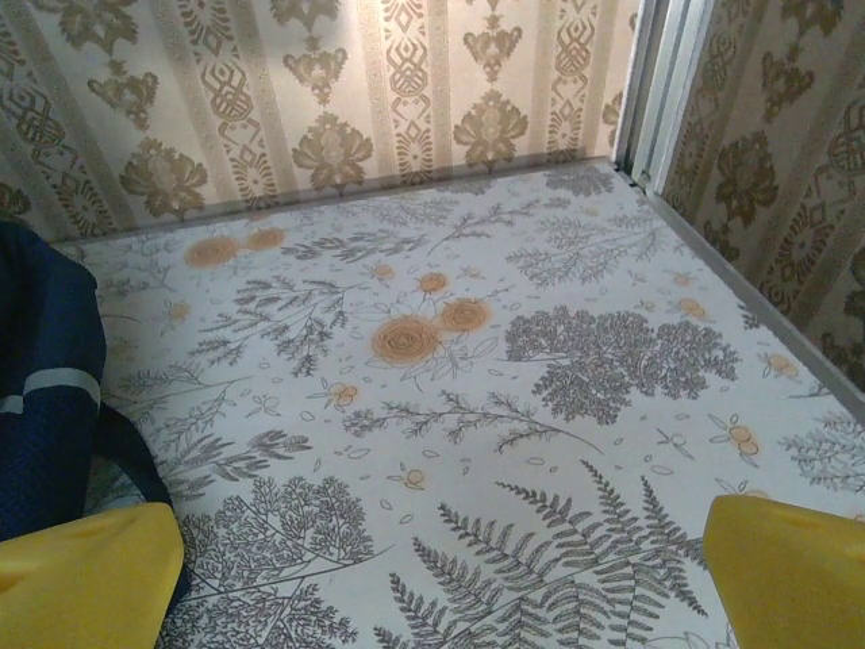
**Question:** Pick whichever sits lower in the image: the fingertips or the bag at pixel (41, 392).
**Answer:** The fingertips.

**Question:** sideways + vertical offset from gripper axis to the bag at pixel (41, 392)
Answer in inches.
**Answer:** Left by 6.8 inches, then down by 2.0 inches.

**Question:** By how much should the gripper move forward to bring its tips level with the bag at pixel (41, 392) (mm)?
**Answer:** 125 millimeters.

